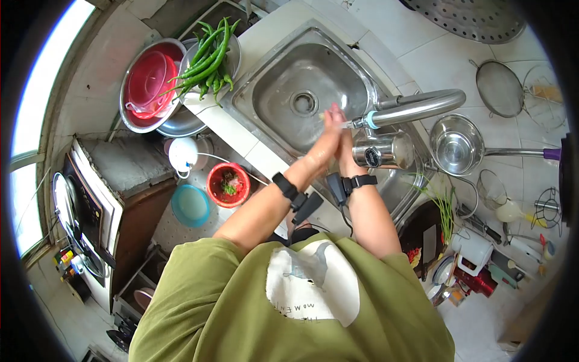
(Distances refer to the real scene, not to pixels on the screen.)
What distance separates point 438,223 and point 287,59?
2.869 ft

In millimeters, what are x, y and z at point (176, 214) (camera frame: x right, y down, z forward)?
(-943, 269, 1270)

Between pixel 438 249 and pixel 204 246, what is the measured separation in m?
0.934

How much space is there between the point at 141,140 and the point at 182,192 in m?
0.492

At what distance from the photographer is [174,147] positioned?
2.958 feet

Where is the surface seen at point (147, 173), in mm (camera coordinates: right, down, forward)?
(-833, -46, 813)

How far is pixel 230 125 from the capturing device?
0.467 meters

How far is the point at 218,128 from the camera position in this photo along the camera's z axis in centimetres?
46.6

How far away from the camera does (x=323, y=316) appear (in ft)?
0.546

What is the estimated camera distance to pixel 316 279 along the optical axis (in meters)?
0.242

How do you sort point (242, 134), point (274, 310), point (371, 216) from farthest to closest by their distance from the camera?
point (242, 134) > point (371, 216) > point (274, 310)

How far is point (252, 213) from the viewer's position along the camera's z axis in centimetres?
31.9

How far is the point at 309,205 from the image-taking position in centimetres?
34.5

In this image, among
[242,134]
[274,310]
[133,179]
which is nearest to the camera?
[274,310]

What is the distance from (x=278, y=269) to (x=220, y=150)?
3.912 ft

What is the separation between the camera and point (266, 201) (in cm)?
32.9

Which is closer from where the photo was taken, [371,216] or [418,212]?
[371,216]

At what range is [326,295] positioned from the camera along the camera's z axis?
0.693ft

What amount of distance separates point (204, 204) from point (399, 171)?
121.0cm

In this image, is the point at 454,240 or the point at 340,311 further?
the point at 454,240

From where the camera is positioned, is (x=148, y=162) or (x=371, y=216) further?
(x=148, y=162)

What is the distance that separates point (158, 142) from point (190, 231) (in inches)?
31.30

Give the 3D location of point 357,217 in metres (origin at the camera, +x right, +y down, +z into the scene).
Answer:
(0.137, 0.076, 0.372)
